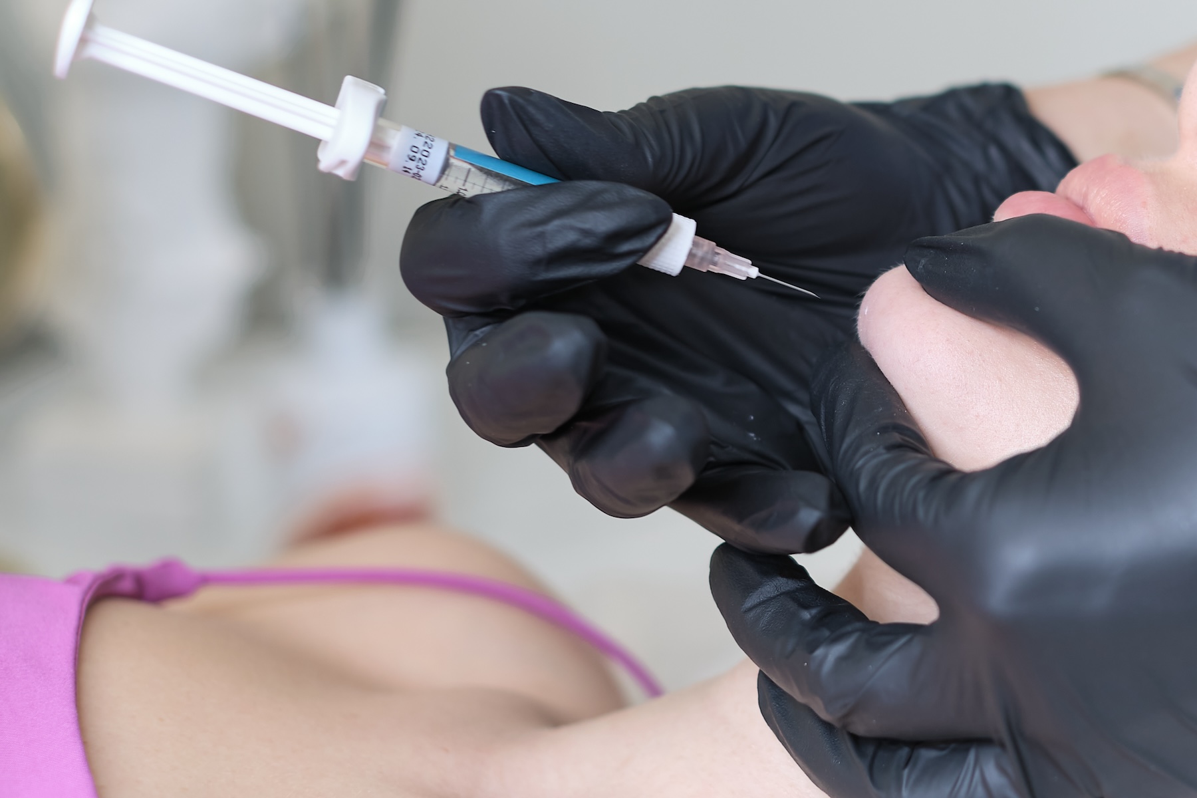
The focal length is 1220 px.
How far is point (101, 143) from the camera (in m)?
0.432
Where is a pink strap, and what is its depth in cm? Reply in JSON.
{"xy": [447, 583], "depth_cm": 38.4}
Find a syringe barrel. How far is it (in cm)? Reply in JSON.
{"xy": [505, 177], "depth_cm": 26.8}
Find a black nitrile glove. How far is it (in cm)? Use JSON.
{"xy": [698, 334], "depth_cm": 30.4}
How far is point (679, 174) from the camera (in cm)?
28.2
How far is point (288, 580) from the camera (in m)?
0.379
